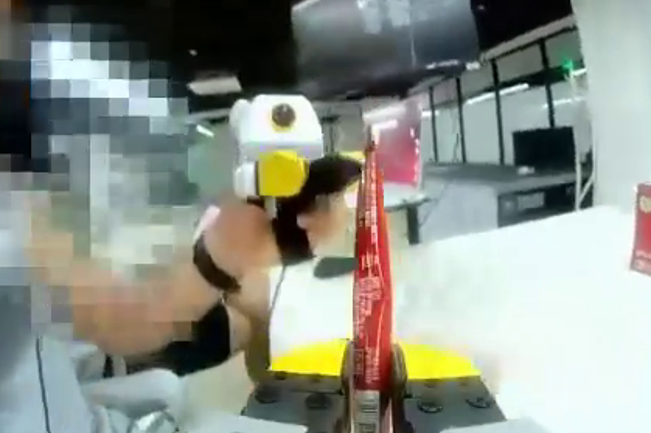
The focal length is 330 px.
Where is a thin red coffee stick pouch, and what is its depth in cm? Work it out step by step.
Location: (369, 283)
Edges: (353, 318), (392, 318)
Size in pixels = 392 − 353 = 39 px
Actual size ≈ 1.3 cm
Distance = focal length × actual size ÷ size in pixels = 330 × 1.3 ÷ 39 = 11.0 cm
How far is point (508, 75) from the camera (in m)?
4.088
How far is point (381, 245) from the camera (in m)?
0.112
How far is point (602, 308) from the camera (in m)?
0.377
